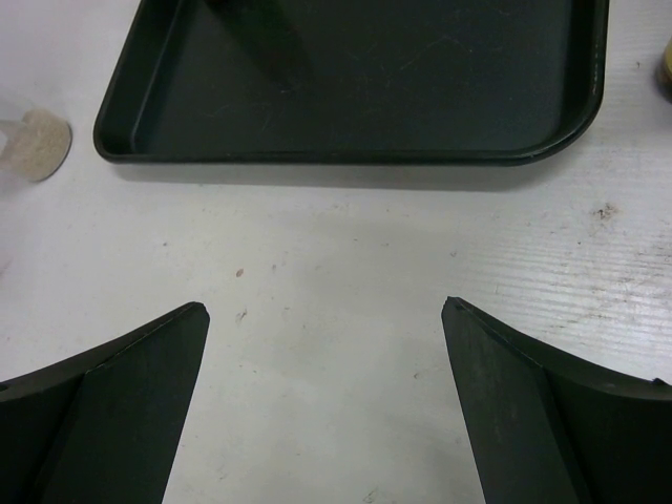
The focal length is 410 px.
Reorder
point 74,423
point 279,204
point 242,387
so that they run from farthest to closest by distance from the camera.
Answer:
point 279,204 → point 242,387 → point 74,423

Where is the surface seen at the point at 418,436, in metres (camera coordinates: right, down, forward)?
(0.038, 0.085, 0.193)

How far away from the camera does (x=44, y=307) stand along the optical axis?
1.052 ft

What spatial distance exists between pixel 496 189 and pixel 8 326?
1.243 feet

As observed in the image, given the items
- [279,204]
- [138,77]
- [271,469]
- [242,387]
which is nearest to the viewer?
[271,469]

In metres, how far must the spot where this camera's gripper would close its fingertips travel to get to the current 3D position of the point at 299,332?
0.087

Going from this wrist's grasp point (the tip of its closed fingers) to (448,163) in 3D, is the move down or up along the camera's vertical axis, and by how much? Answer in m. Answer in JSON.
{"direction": "up", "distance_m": 0.066}

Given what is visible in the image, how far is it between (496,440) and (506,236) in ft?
0.411

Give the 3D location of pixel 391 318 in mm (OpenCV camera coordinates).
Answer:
(28, 33, 214)

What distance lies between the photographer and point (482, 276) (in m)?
0.203

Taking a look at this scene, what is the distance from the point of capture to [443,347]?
0.657ft

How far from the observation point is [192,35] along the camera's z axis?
0.347m

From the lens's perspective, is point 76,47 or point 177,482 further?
point 76,47

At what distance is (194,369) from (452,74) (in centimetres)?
21.0

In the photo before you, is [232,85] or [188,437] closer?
[188,437]

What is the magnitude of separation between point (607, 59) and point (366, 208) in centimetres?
14.5

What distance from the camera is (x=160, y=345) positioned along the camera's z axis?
4.32 inches

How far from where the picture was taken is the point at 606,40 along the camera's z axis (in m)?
0.191

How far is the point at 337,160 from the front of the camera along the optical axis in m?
0.235

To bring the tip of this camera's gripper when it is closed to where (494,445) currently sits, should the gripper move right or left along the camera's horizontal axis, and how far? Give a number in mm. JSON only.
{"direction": "right", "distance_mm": 44}

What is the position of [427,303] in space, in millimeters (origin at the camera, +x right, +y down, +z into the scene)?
(46, 24, 209)

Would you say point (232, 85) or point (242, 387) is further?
point (232, 85)

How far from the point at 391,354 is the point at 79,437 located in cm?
15.4

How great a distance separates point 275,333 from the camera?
237 millimetres

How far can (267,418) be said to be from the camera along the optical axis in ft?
0.736

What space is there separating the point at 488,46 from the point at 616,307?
0.158 metres

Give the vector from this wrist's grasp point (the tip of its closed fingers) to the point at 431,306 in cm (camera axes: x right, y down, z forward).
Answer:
(5.2, 0.6, 5.9)
